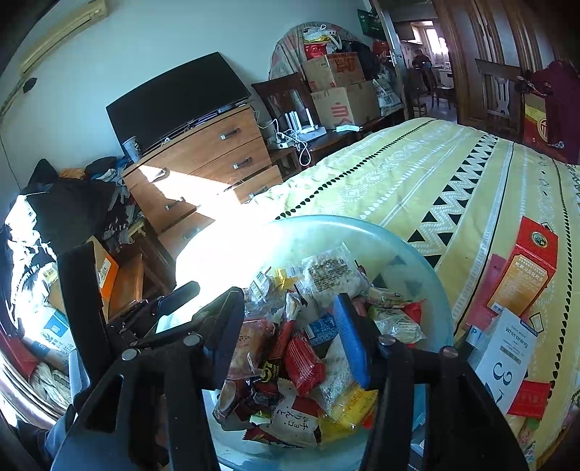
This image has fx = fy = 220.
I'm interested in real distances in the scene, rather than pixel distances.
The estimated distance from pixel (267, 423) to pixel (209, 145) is 114.7 centimeters.
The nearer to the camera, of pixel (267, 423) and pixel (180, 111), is pixel (267, 423).
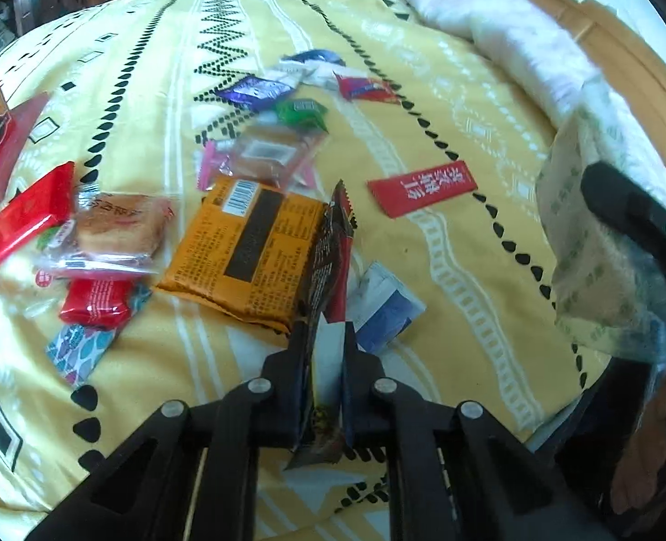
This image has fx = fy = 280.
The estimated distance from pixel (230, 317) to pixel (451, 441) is 11.2 centimeters.
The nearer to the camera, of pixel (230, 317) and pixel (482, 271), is pixel (230, 317).
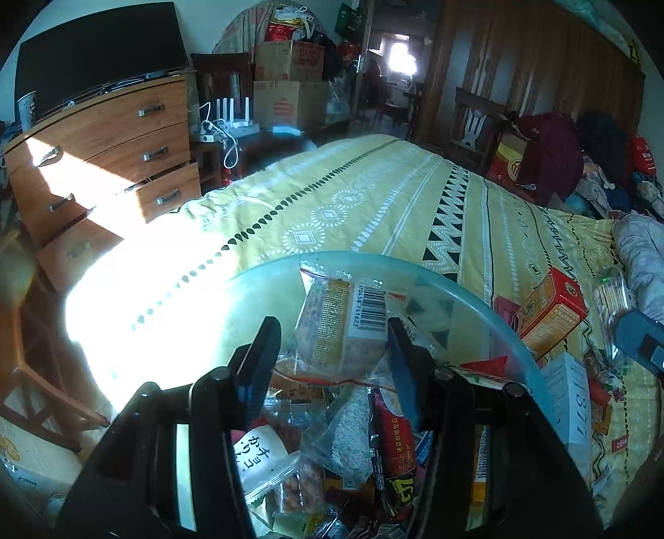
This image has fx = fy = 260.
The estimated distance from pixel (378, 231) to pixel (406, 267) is 24.9 centimeters.
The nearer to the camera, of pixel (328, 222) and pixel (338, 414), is pixel (338, 414).
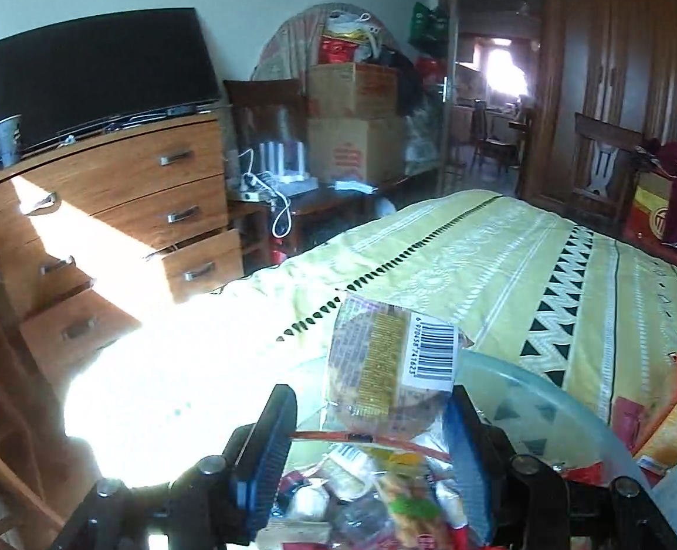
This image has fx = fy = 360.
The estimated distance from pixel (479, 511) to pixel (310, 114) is 179.3 centimeters.
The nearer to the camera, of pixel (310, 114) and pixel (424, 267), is pixel (424, 267).
